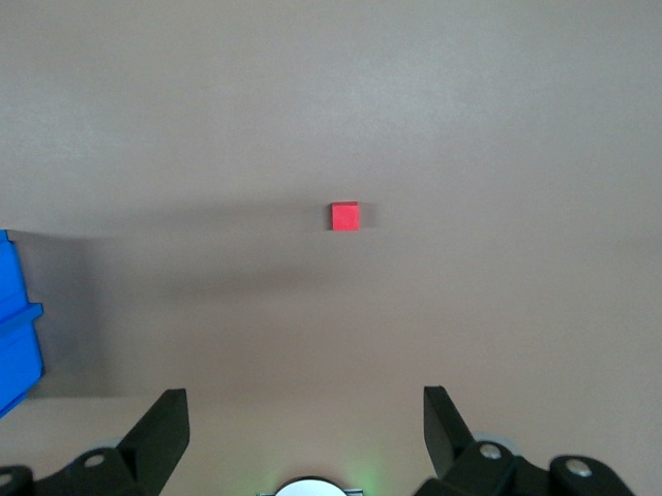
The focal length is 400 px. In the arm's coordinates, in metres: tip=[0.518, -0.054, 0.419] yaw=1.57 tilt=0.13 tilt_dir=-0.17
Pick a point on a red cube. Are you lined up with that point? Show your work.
Red cube: pixel (345, 214)
Spot straight below the gripper: (328, 220)
Error right in the picture ≈ 0.024 m
Error up in the picture ≈ 0.014 m
Picture right, in the arm's axes = (cos(yaw), sin(yaw)) = (cos(1.57), sin(1.57)) = (0.001, 1.000)
Picture up, in the arm's axes = (-sin(yaw), cos(yaw)) = (-1.000, 0.001)
Move = error right × picture right + error up × picture up = 0.024 × (0.001, 1.000) + 0.014 × (-1.000, 0.001) = (-0.014, 0.024) m
Target = tip + move = (0.518, -0.054) + (-0.014, 0.024) = (0.504, -0.030) m
Distance to move = √((-0.014)² + 0.024²) = 0.028 m
Lined up (within 0.02 m)? 0.028 ≥ 0.02, so no
